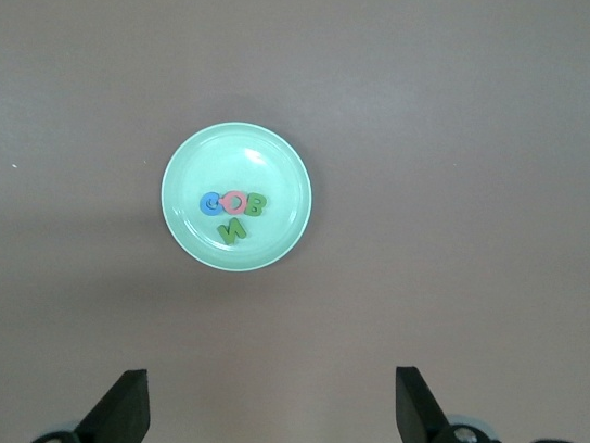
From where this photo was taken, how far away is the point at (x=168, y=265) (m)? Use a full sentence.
The point at (x=168, y=265) sits 0.596 m from the camera.
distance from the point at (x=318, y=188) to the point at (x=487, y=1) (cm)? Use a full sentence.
A string stretched from the point at (x=318, y=188) to the point at (x=487, y=1) would measure 33.0 cm.
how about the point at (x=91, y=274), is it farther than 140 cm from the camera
no
